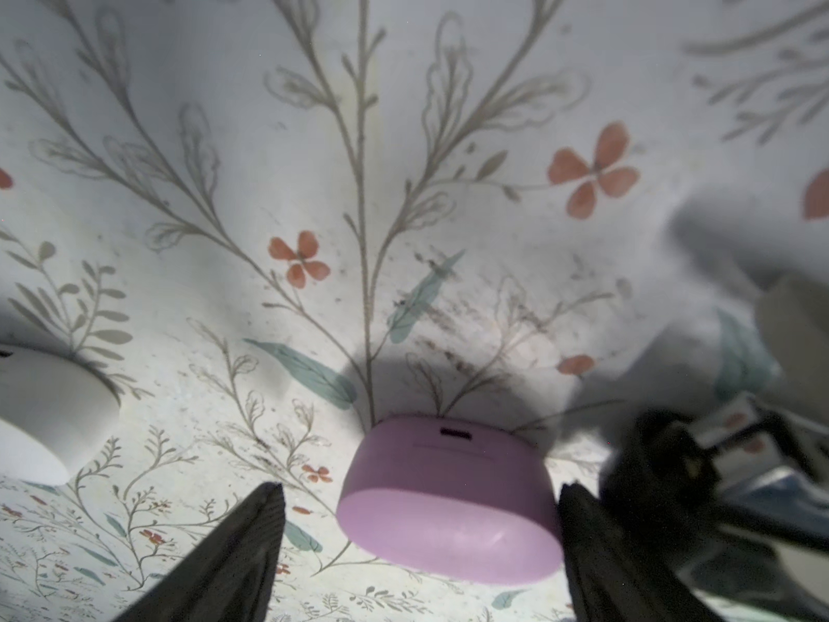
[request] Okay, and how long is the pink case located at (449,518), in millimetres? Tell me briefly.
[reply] Measured end to end, the pink case located at (449,518) is approximately 54 mm.
